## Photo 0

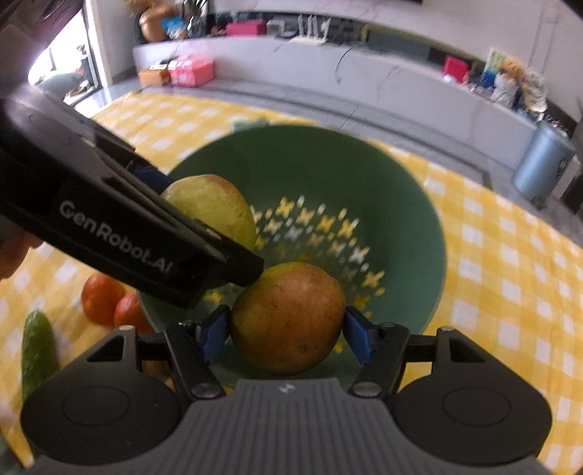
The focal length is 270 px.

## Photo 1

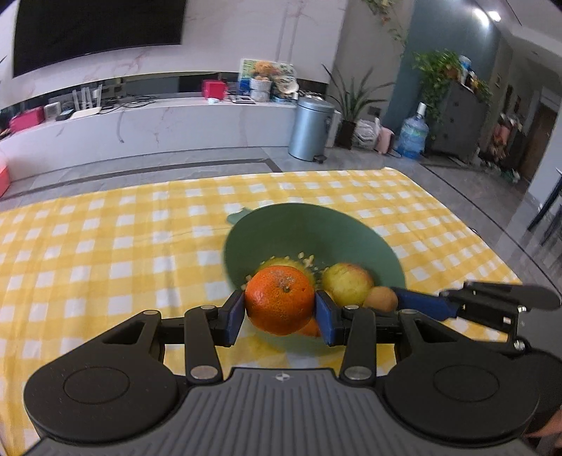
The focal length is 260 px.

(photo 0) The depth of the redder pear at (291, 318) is 11.3 centimeters.
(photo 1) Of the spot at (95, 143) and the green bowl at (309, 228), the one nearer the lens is the green bowl at (309, 228).
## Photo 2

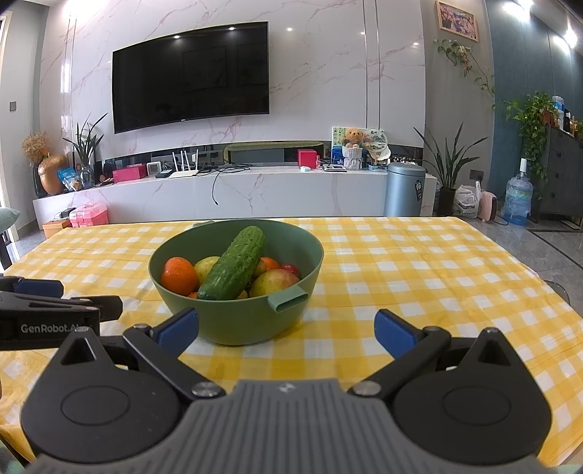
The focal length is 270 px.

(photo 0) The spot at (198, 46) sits 148.8 centimeters from the camera.
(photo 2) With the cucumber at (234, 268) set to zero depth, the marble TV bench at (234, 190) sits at 146.6 centimeters.
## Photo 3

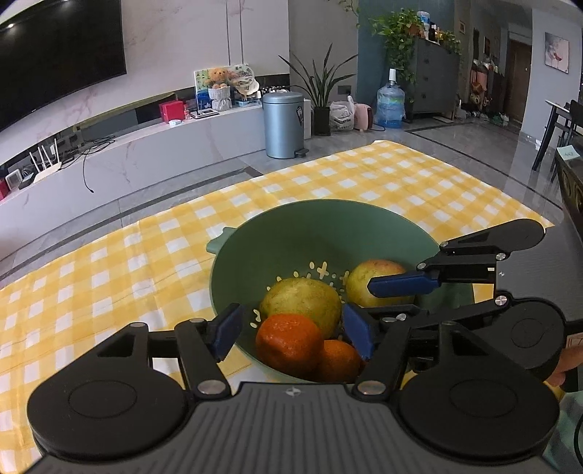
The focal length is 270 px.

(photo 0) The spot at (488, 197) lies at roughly 31.6 centimeters from the camera.
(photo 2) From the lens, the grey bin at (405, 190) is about 149.7 centimeters away.
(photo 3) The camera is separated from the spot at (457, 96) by 284.5 centimeters.
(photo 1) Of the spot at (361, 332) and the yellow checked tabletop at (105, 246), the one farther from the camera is the yellow checked tabletop at (105, 246).
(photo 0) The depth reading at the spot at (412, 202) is 18.9 centimeters.
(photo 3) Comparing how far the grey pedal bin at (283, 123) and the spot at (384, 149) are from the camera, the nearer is the spot at (384, 149).
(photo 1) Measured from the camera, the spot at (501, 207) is 203.7 centimeters away.
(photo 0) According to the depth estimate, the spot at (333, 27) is 124.1 centimeters from the camera.
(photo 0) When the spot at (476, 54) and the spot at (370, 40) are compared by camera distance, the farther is the spot at (370, 40).
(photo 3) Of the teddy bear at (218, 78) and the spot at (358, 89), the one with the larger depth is the spot at (358, 89).
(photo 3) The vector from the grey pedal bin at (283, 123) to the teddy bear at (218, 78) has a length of 56.1 centimeters.
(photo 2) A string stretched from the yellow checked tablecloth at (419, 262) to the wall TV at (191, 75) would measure 185.5 centimeters.
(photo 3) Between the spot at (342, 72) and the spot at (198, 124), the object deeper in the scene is the spot at (342, 72).
